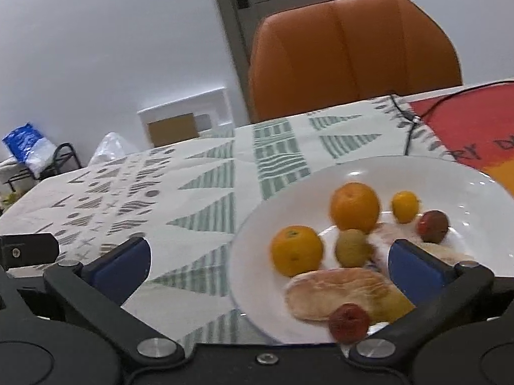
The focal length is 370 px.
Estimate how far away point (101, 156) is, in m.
1.680
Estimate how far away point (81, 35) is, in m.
1.667
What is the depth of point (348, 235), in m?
0.255
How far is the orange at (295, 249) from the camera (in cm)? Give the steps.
Actual span ≈ 3.7 cm
Edge pixels: (271, 257), (322, 242)
Apparent span = √((322 − 271)² + (257 − 242)²) = 53 px
Depth = focal length × actual span / apparent span = 370 × 3.7 / 53 = 25.8 cm
